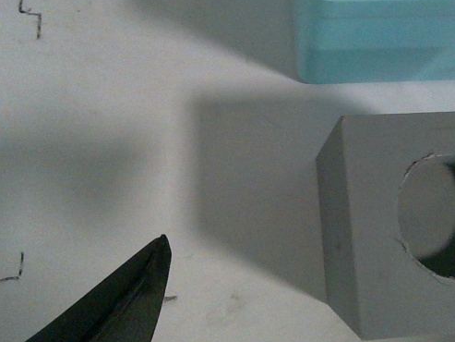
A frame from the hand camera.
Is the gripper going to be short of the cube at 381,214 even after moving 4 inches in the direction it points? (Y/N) N.
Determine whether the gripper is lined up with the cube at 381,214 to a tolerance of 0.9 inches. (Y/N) N.
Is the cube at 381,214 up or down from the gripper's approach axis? Down.
